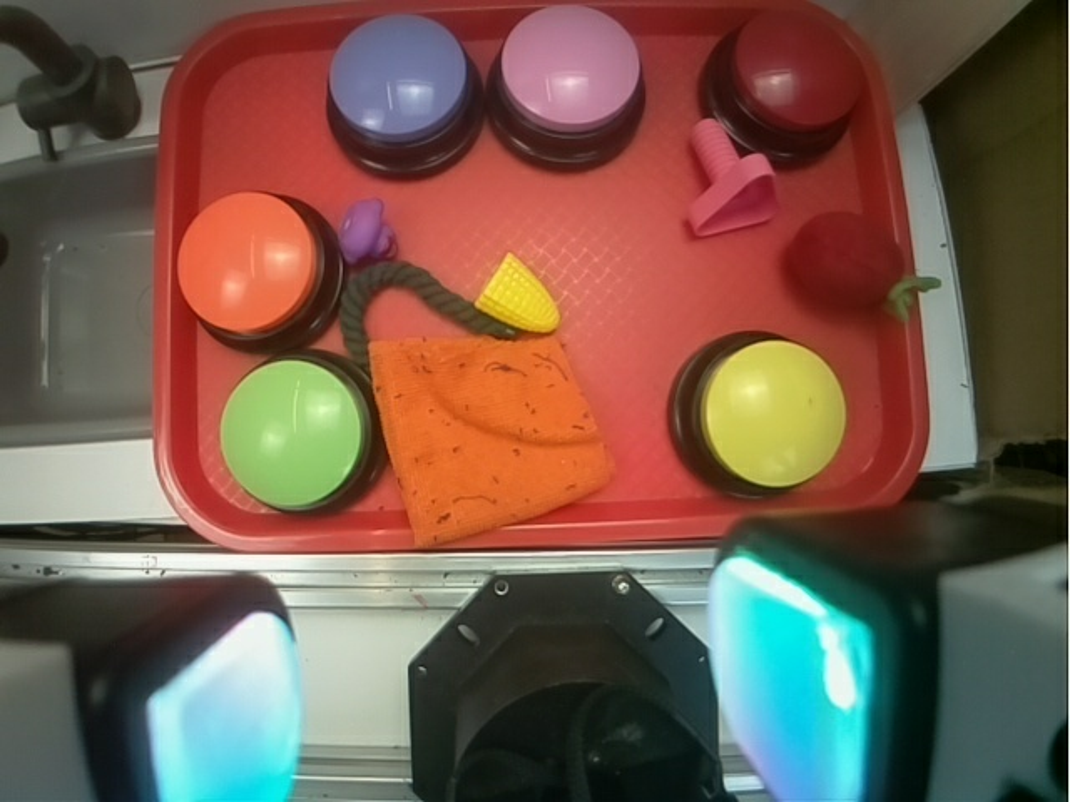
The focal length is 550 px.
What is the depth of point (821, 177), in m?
0.308
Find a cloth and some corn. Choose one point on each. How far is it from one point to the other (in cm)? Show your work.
Cloth: at (487, 433), depth ≈ 27.1 cm
Corn: at (517, 294), depth ≈ 27.2 cm
Difference across the image ≈ 7.0 cm
Depth difference = 27.2 − 27.1 = 0.1 cm
Total distance = √(difference across the image² + depth difference²) = √(7.0² + 0.1²) = 7.0 cm
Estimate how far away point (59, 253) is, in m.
0.297
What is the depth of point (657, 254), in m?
0.303
